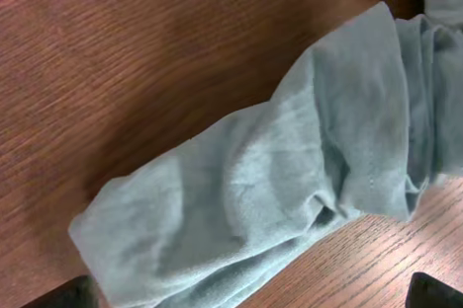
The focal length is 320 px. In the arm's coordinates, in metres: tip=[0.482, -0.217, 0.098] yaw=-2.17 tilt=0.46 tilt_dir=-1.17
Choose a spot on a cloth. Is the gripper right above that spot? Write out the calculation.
Cloth: pixel (195, 253)
Spot straight below the gripper: (216, 234)
Error right in the picture ≈ -0.010 m
Error up in the picture ≈ -0.010 m
Picture right, in the arm's axes = (cos(yaw), sin(yaw)) = (cos(-2.17), sin(-2.17)) = (-0.564, -0.826)
Picture up, in the arm's axes = (-sin(yaw), cos(yaw)) = (0.826, -0.564)
Move = error right × picture right + error up × picture up = -0.010 × (-0.564, -0.826) + (-0.010) × (0.826, -0.564) = (-0.003, 0.014) m
Target = tip + move = (0.482, -0.217) + (-0.003, 0.014) = (0.479, -0.203) m
Distance to move = √((-0.003)² + 0.014²) = 0.014 m
Lined up (within 0.02 m)? 0.014 < 0.02, so yes
